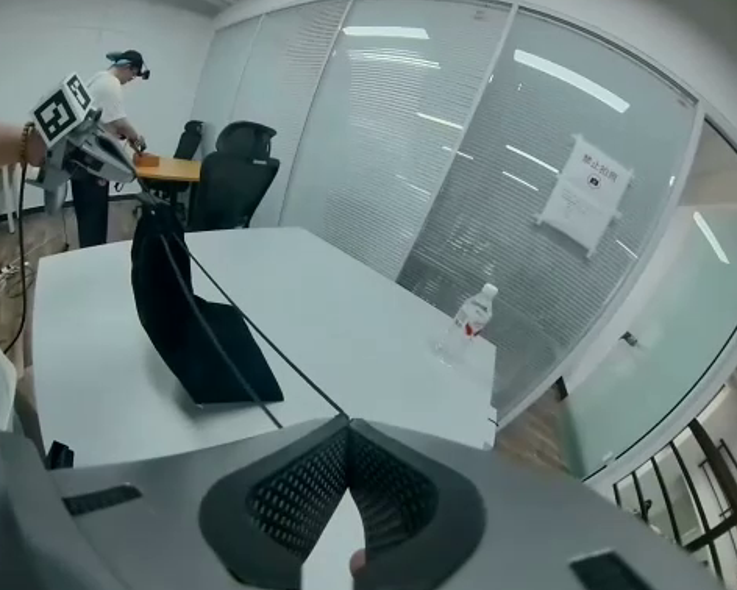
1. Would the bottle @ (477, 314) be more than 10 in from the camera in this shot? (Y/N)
Y.
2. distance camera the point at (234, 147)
About 33.2 in.
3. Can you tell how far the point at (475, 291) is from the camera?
About 49.8 in.
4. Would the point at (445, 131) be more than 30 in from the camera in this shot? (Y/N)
Y.
